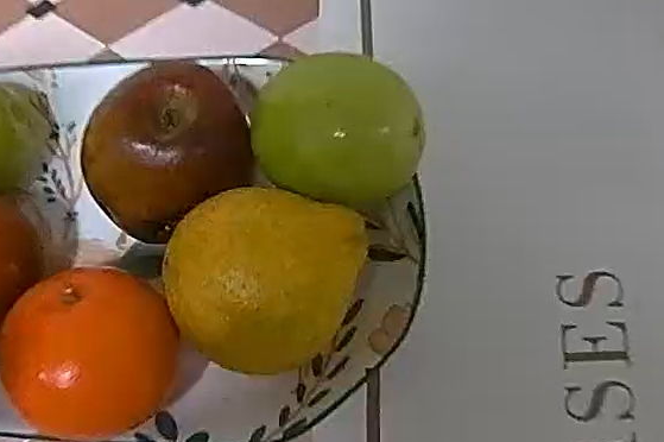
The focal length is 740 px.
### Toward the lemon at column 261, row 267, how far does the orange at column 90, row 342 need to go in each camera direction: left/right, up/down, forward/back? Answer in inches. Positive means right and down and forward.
[2.1, -0.9, 0.0]

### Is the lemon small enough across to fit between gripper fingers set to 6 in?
yes

